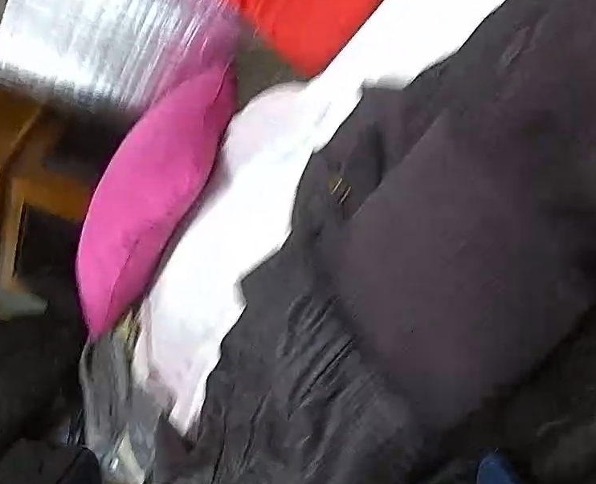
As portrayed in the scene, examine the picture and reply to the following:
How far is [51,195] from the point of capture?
0.94m

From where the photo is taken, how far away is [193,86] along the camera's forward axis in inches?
30.69

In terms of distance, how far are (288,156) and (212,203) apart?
0.13 meters

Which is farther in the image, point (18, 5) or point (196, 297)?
point (18, 5)

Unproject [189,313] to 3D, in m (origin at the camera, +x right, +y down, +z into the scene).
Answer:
(-0.159, 0.103, 0.705)

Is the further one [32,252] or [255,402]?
[32,252]

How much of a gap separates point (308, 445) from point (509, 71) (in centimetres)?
24.4

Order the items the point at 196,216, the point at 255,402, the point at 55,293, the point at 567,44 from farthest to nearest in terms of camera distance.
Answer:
the point at 55,293, the point at 196,216, the point at 255,402, the point at 567,44

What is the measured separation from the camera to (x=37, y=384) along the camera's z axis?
0.74m

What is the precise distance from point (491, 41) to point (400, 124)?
0.10 meters

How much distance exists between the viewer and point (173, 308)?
2.372ft

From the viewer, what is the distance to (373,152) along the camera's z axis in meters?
0.36

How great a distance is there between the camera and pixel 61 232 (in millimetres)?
999

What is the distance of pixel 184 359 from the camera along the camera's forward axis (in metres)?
0.75

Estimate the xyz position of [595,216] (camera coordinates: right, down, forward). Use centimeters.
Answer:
(10.8, -1.2, 15.6)

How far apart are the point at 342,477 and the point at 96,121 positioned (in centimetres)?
102.2

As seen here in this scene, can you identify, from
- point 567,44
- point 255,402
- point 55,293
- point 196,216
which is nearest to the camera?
point 567,44

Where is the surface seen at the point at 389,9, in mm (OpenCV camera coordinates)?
(103, -266, 510)

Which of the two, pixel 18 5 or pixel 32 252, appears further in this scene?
pixel 32 252

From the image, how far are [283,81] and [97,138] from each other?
484 mm

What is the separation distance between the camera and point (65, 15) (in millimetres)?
848

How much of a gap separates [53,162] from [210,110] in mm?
466

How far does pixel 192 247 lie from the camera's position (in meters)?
0.66
